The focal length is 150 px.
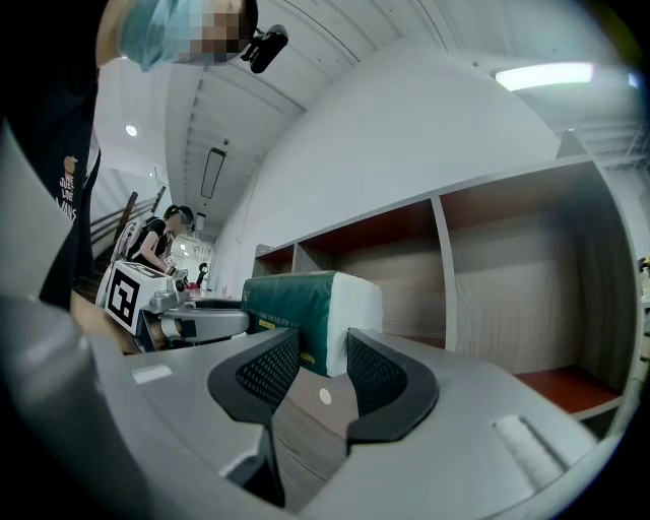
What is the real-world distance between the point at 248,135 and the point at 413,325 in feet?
8.073

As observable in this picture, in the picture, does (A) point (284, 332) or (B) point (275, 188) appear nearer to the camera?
(A) point (284, 332)

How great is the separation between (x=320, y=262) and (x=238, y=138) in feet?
7.526

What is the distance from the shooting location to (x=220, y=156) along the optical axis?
58.63 inches

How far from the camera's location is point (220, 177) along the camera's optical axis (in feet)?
7.425

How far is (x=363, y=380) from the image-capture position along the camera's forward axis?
8.4cm

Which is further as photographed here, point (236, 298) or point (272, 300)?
point (236, 298)

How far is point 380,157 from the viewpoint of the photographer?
0.421 meters

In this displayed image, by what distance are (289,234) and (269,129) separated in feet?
5.720

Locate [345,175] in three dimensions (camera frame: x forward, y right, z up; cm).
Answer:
(52.1, 7.3, 29.1)

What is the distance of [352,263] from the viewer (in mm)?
409

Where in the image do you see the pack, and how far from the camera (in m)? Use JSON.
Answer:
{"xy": [296, 306], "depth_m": 0.115}

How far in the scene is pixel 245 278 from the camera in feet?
3.567

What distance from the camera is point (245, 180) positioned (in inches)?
93.18

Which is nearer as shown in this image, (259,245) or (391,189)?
(391,189)

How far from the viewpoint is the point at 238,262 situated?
137.8 centimetres

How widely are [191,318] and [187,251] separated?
524.3 cm

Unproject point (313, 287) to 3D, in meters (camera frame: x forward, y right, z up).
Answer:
(0.112, -0.009, -0.025)
